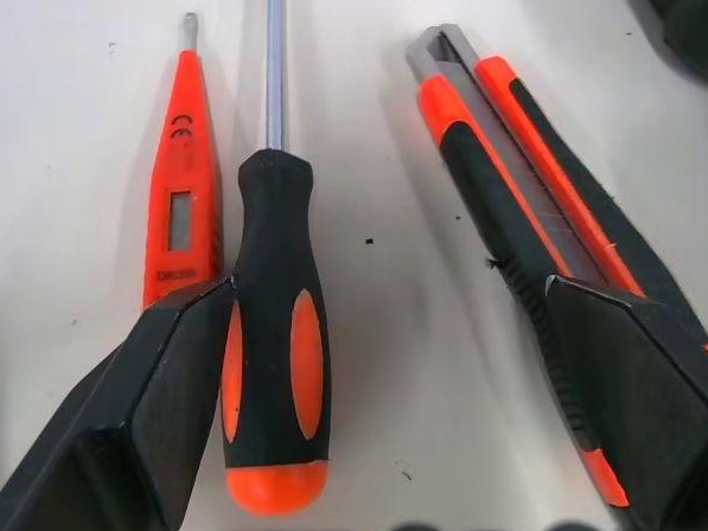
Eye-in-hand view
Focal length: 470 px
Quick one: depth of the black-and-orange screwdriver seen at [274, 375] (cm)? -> 9 cm.
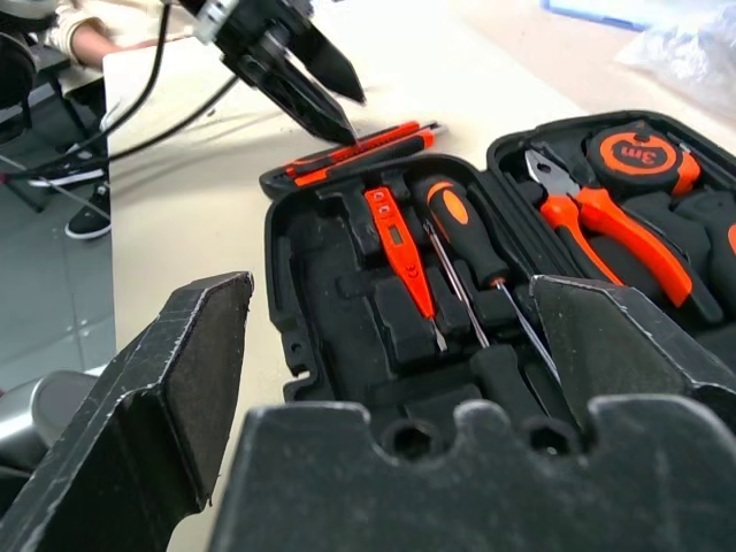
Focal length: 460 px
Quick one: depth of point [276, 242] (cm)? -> 26 cm.
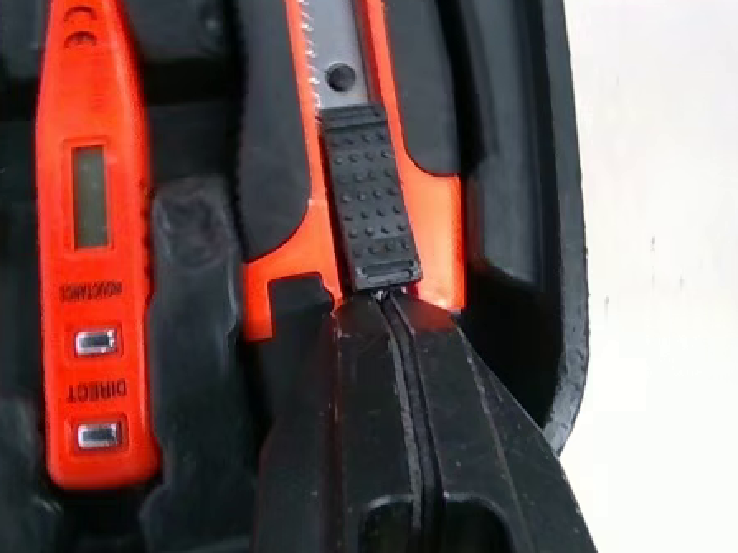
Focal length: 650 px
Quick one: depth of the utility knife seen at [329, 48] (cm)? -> 10 cm.
